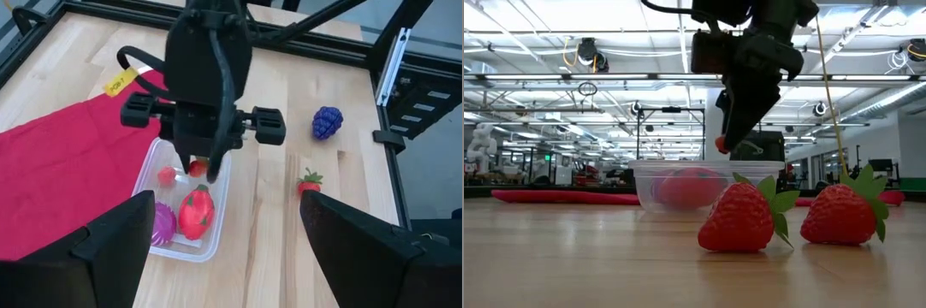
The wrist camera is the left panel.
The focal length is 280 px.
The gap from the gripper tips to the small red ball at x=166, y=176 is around 12.7 inches.
